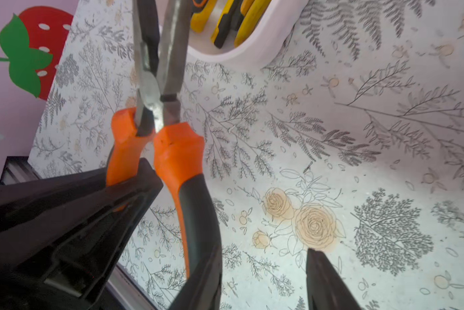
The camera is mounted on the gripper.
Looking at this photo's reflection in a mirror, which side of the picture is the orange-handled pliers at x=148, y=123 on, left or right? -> right
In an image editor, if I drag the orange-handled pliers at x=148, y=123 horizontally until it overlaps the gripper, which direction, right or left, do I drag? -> right
